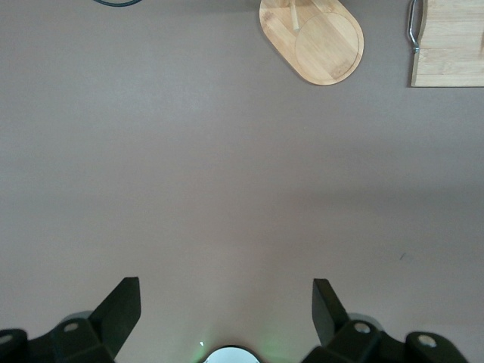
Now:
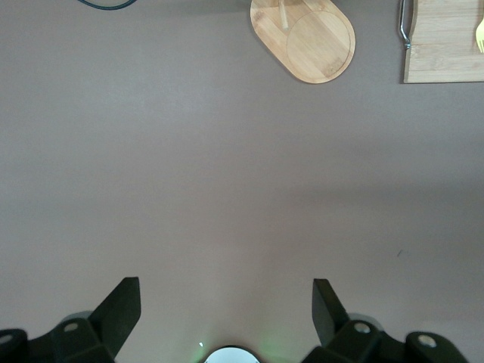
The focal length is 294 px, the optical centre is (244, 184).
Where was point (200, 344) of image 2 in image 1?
[201, 343]
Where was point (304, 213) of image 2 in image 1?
[308, 214]
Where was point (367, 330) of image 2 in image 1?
on the gripper
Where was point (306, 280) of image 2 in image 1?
[307, 281]
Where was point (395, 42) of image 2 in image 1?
[403, 45]
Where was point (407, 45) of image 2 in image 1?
[416, 49]
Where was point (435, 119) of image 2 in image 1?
[441, 123]
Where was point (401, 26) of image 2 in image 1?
[410, 30]
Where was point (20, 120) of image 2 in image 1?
[25, 115]
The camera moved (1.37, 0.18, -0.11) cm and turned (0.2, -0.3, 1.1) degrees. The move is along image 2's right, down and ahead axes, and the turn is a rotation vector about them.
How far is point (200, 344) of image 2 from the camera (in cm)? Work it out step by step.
Same point in image 1: (201, 343)
Lens distortion: small
Corrected for the turn = (201, 343) rotated by (-0.2, 0.3, -1.1) degrees = (206, 345)
Disparity in x = 206 - 200 = 6 px, too small to triangulate
Depth by eye: about 72.4 cm
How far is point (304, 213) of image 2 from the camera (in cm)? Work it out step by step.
Same point in image 1: (308, 214)
Lens distortion: small
Corrected for the turn = (308, 214) rotated by (-0.2, 0.3, -1.1) degrees = (310, 214)
Disparity in x = 310 - 304 = 6 px, too small to triangulate
Depth by eye: about 63.5 cm
